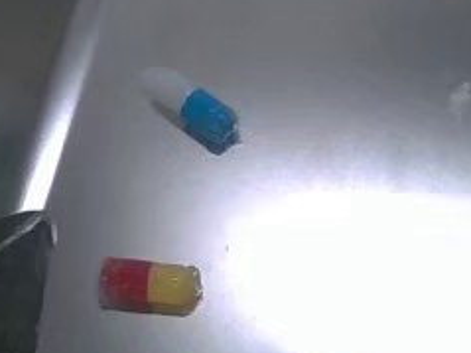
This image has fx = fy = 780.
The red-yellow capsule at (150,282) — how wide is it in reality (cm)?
1.0
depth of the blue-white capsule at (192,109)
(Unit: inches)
6.6
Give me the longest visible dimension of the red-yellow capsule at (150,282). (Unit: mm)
21
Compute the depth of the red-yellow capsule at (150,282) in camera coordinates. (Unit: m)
0.152
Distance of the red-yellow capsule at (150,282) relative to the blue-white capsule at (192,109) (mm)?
39
